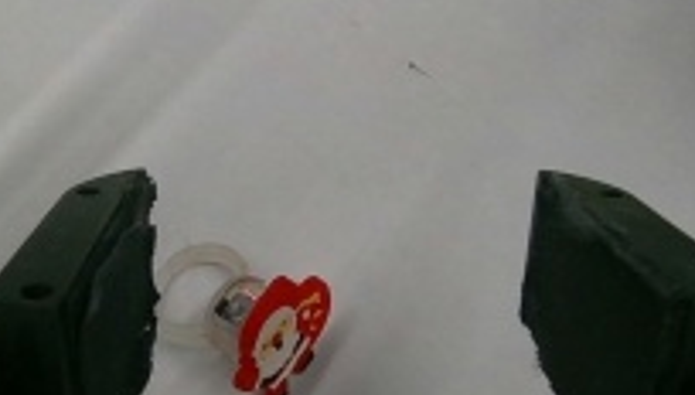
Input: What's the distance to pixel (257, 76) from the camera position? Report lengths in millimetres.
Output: 171 mm
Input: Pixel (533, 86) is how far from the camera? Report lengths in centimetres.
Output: 17.9 cm
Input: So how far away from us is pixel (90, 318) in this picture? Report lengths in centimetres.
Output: 7.6 cm
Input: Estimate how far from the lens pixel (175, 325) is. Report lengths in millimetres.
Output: 142 mm
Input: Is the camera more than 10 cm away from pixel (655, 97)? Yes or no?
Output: yes
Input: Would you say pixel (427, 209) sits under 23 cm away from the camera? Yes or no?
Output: yes
